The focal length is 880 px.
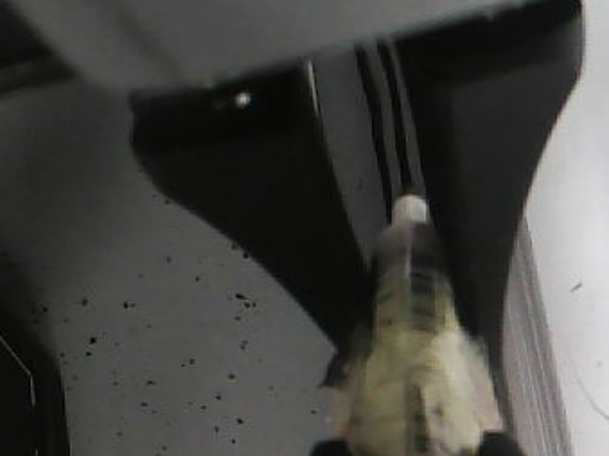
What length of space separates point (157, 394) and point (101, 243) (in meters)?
0.200

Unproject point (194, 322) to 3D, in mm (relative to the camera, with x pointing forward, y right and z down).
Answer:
(1105, -133, 116)

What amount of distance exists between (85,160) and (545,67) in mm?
1090

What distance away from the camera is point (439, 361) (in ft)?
0.405

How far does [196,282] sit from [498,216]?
3.293 feet

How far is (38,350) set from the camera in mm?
1063

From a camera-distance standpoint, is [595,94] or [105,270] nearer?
[595,94]

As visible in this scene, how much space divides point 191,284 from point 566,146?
2.853 ft

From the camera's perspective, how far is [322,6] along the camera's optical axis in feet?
0.178

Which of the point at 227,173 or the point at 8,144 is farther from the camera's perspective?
the point at 8,144

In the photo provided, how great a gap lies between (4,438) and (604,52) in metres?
0.807

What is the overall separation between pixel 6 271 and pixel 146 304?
16.4 centimetres

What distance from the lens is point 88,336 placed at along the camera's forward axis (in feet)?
3.564

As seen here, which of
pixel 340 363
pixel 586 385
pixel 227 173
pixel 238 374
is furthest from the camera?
pixel 238 374

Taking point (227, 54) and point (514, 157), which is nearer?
point (227, 54)

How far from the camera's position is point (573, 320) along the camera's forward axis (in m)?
0.277

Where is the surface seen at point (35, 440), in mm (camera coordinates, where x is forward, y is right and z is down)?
(959, -278, 223)

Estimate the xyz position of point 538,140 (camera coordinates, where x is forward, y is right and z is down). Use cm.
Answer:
(12.4, 3.3, -1.3)

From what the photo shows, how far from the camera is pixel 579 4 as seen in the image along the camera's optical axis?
0.107 meters

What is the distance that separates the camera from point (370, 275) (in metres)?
0.149

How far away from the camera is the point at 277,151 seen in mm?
118

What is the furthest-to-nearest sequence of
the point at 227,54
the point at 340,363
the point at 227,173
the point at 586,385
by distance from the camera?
the point at 586,385, the point at 340,363, the point at 227,173, the point at 227,54

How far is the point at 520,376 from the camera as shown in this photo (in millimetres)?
285
